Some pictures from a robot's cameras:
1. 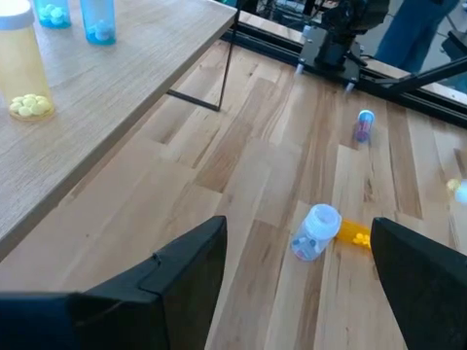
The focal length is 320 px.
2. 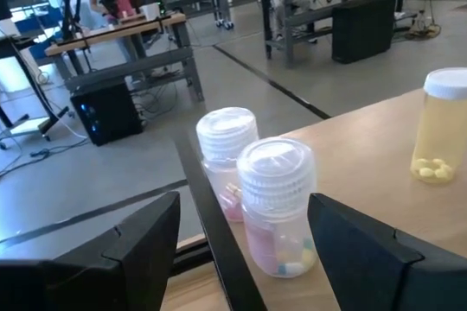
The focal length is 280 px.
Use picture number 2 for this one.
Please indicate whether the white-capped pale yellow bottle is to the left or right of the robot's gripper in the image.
right
